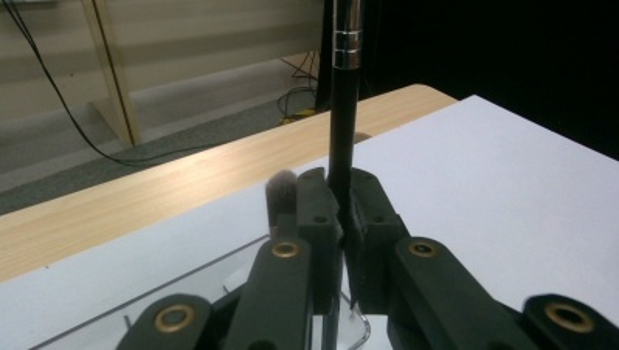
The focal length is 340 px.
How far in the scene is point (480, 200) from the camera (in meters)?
0.355

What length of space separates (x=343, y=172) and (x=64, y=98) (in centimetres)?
135.8

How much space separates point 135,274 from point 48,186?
4.220ft

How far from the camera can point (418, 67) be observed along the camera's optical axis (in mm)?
1256

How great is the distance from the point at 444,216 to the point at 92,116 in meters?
1.635

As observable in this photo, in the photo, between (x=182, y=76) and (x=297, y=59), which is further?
(x=297, y=59)

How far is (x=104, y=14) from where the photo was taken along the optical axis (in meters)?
1.080

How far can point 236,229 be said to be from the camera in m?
0.287

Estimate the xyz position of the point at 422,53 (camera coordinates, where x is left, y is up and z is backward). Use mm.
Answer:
(-407, 439, -1217)

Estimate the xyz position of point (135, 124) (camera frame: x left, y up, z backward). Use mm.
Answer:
(721, 209, -1376)

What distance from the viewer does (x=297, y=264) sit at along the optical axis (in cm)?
6.6

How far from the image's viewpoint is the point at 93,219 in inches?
11.97

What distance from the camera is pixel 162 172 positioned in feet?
1.191

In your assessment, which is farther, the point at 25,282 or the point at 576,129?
the point at 576,129

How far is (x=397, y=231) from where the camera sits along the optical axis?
0.252ft

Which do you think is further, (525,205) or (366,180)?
(525,205)

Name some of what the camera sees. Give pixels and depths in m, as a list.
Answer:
- slim black pen-like stick (342, 129): 0.086 m

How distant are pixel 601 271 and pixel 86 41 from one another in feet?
4.487
